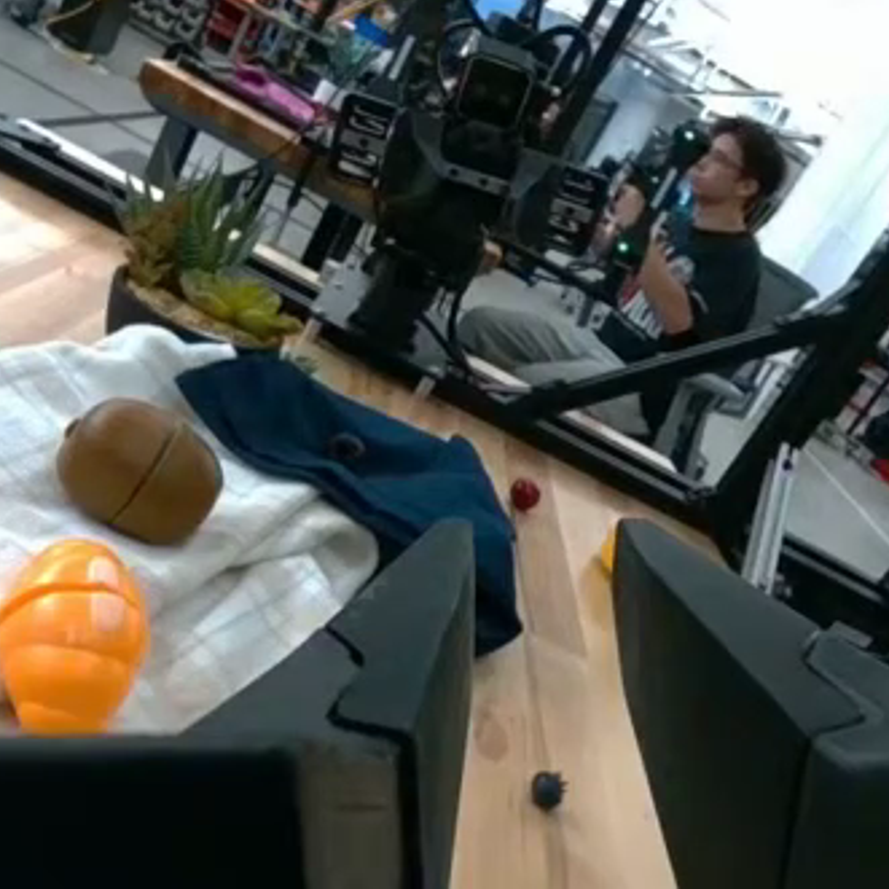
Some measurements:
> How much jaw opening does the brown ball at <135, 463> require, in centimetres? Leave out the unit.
6.5
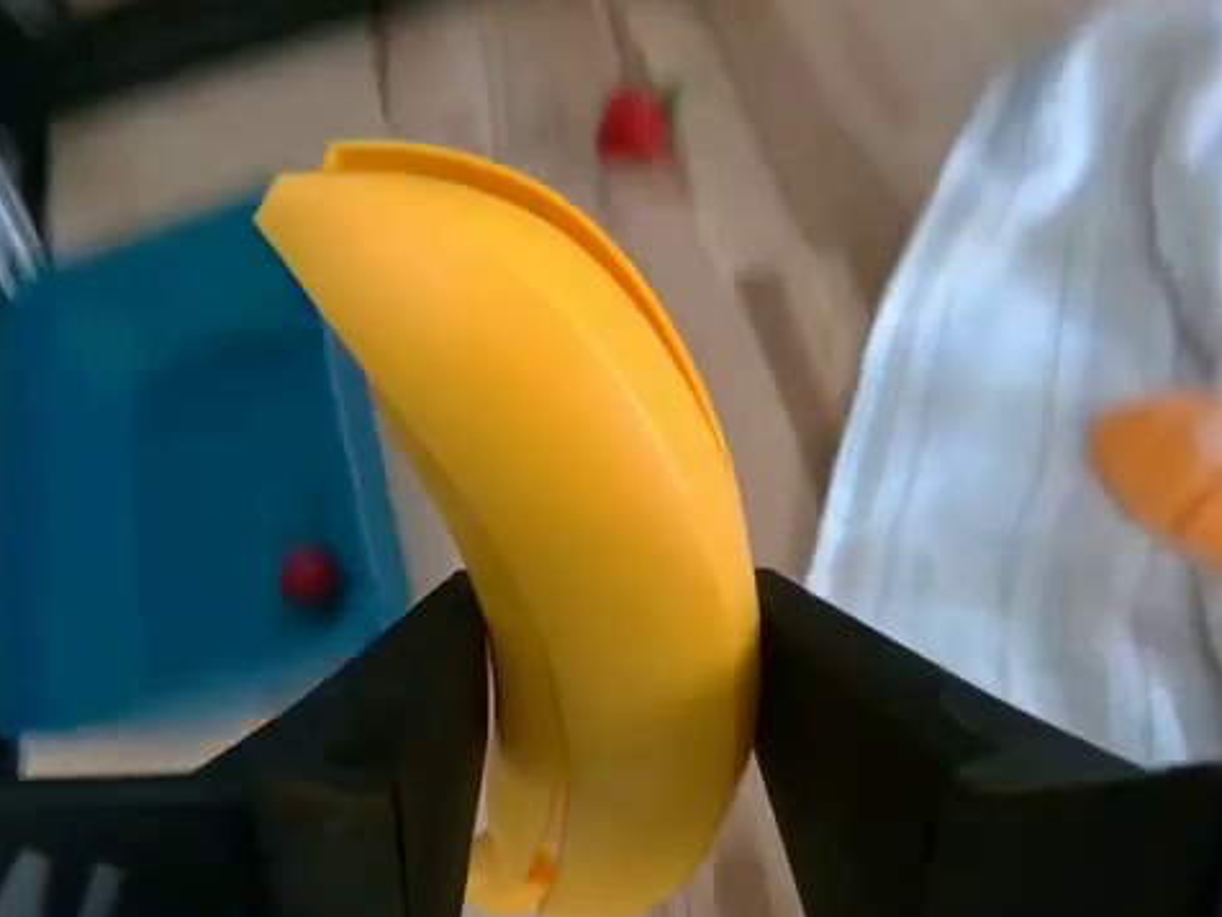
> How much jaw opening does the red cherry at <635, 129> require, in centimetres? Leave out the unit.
3.0
